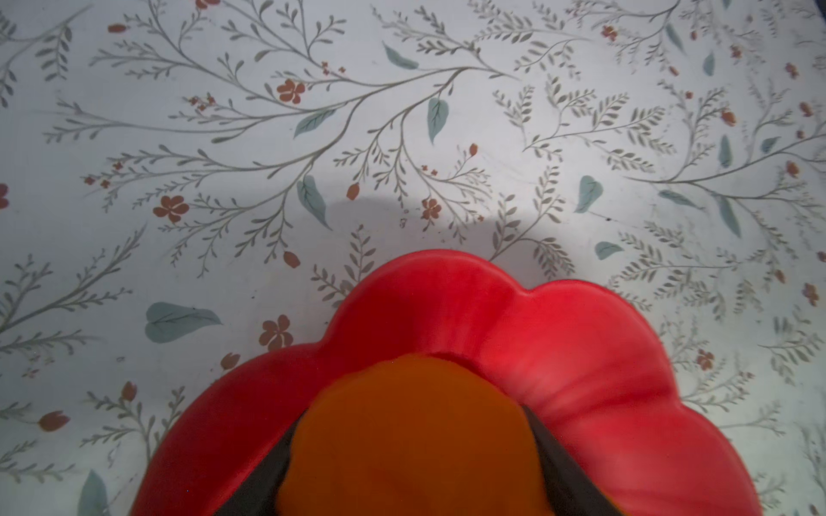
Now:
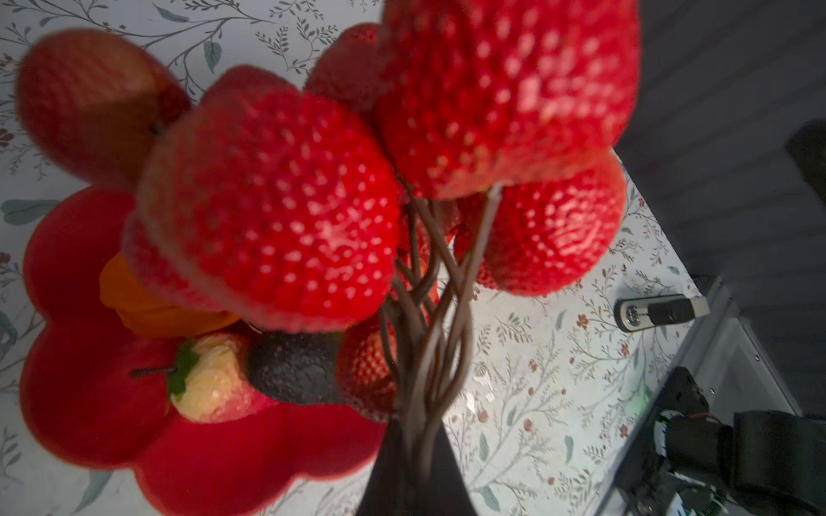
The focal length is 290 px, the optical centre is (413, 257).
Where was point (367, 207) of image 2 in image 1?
out of view
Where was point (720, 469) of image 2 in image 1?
out of view
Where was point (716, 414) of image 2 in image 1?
out of view
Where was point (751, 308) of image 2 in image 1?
out of view
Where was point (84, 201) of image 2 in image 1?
[247, 390]
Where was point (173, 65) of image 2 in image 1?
[387, 127]
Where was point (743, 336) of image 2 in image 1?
out of view
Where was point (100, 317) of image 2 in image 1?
out of view
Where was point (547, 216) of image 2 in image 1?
out of view
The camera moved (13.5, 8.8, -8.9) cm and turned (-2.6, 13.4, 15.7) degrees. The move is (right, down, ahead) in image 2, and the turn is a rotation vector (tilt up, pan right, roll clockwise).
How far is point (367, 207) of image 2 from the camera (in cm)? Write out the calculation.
In image 1: out of view, so can't triangulate
Depth: about 5.5 cm
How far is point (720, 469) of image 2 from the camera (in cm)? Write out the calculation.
In image 1: out of view, so can't triangulate
Depth: about 30.8 cm
